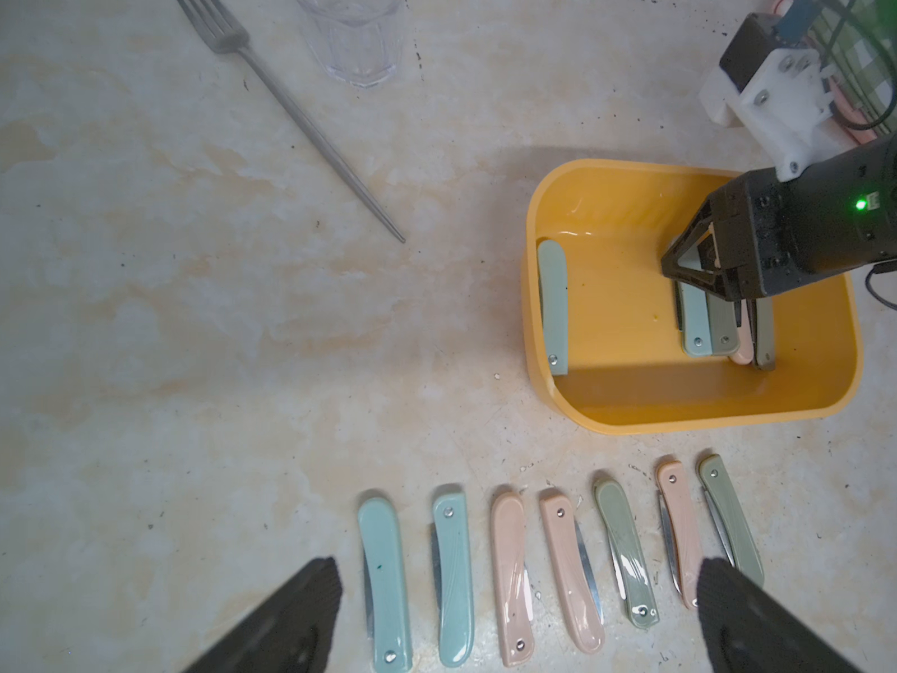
The planar move that aligns the end effector with the green lamp seen at <861, 203> is 6.3 inches to the right and 2.6 inches up.
The green lamp seen at <861, 203> is at a depth of 6.5 inches.
For the fingertips to be even with the knives seen at <570, 571>, the arm must advance 3.9 inches.
The lateral shift required before the jaws line up with the knives seen at <570, 571> is 1.8 inches to the right.
Looking through the wrist camera, the vertical separation between the gripper's forward line and the knives seen at <570, 571> is 6.0 inches down.
